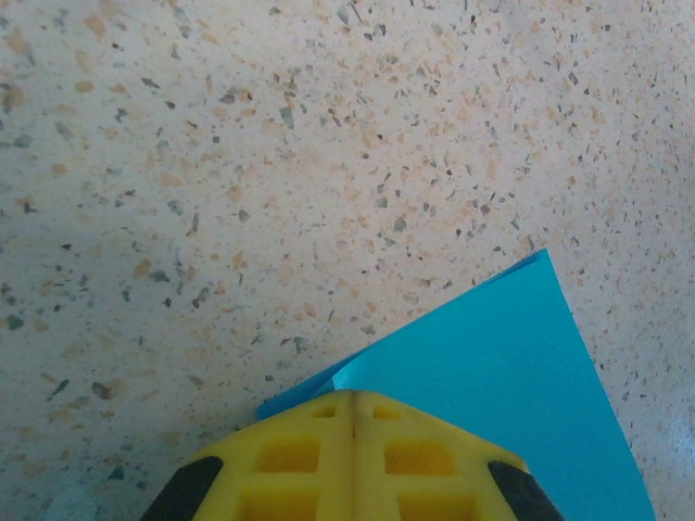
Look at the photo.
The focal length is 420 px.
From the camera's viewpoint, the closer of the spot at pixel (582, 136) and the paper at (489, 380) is the paper at (489, 380).
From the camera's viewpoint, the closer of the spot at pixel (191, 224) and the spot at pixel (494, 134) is the spot at pixel (191, 224).
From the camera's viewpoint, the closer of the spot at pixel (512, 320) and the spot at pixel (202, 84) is the spot at pixel (202, 84).
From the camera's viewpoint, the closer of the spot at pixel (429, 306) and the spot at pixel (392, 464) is the spot at pixel (392, 464).
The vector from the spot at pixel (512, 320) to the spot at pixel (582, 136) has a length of 67 mm.
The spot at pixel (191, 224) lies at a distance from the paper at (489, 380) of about 88 mm.
